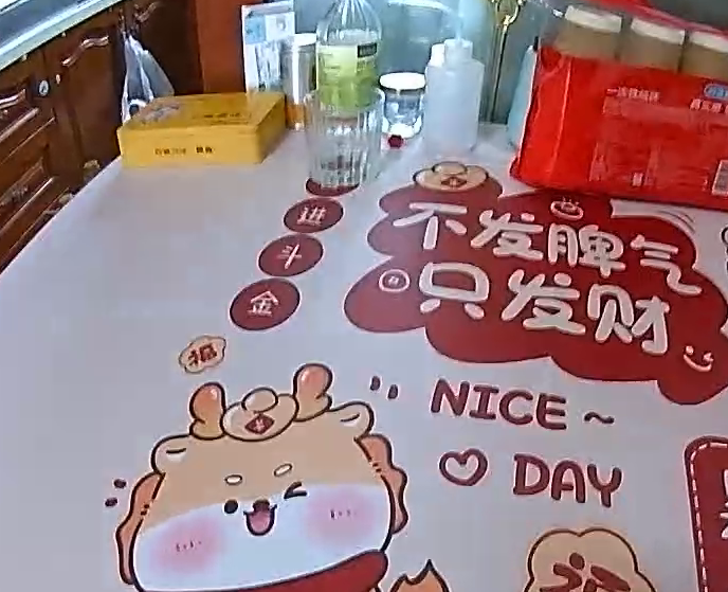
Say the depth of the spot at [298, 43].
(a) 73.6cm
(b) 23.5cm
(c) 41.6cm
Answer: a
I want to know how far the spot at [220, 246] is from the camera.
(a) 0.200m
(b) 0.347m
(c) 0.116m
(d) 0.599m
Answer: d
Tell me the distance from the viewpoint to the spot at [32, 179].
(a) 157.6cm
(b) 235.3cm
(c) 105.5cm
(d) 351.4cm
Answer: a
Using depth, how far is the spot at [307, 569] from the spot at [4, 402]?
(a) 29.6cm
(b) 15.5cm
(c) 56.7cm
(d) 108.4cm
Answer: a
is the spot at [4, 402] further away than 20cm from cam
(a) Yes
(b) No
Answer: a
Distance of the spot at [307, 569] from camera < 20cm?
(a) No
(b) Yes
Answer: a
